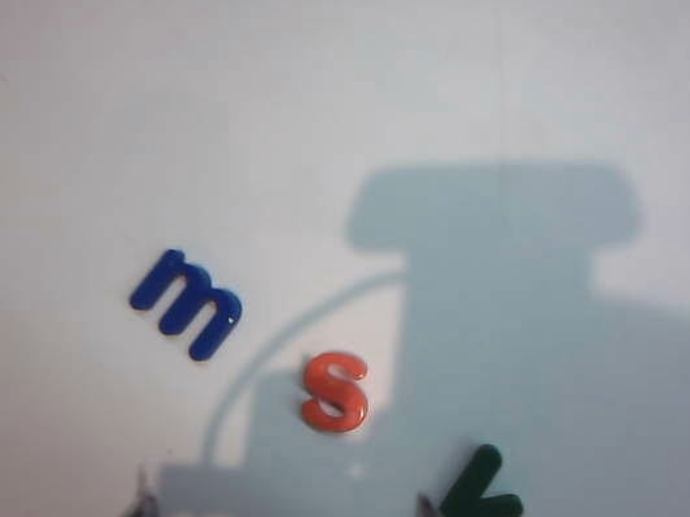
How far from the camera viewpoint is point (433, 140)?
18.6 centimetres

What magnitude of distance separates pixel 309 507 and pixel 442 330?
0.07 meters

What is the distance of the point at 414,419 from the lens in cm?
17.6

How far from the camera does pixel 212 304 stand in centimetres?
19.0

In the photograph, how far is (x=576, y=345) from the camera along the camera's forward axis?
171 mm

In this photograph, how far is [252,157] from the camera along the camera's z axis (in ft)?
0.64

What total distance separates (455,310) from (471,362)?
16 millimetres

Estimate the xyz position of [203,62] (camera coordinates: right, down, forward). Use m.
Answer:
(-0.048, -0.066, 0.203)

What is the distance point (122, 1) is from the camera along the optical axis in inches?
8.32

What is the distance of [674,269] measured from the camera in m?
0.17

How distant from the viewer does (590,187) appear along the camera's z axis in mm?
177

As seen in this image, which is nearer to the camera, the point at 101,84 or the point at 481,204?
the point at 481,204

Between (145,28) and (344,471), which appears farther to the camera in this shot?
(145,28)

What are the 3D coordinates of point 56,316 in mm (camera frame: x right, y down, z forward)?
(-97, 20, 199)

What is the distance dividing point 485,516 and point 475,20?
5.87 inches

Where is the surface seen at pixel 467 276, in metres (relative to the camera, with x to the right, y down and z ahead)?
(0.037, 0.005, 0.179)

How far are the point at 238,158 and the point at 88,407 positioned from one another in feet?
0.31

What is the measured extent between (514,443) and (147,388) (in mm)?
115

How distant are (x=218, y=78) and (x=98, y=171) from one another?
0.05m

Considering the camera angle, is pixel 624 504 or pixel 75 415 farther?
pixel 75 415

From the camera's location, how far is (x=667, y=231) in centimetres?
17.1
